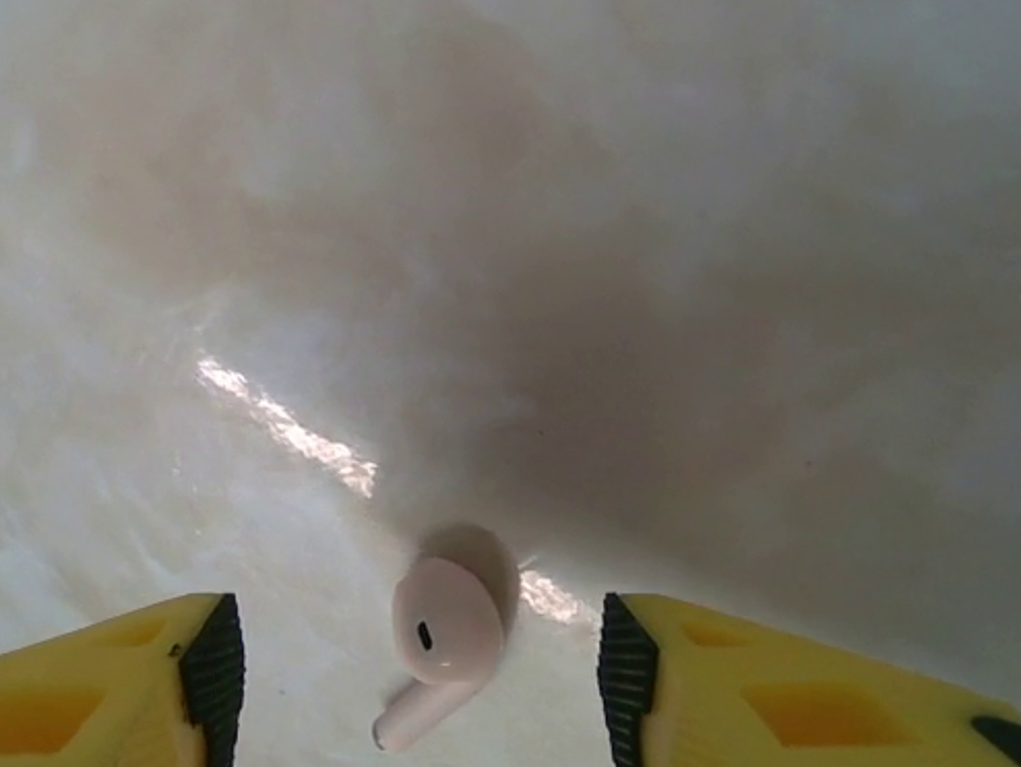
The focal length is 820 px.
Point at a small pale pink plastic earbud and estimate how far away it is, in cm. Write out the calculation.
Location: (447, 619)
Edges: (400, 652), (496, 667)
Size in the image = sqrt((496 - 400)^2 + (667 - 652)^2) = 97 px
Real size ≈ 1.4 cm
Distance from the camera = focal length * real size / size in the image = 820 * 1.4 / 97 = 11.8 cm
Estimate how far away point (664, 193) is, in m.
0.100
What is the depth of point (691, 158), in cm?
9.8
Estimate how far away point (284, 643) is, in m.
0.129
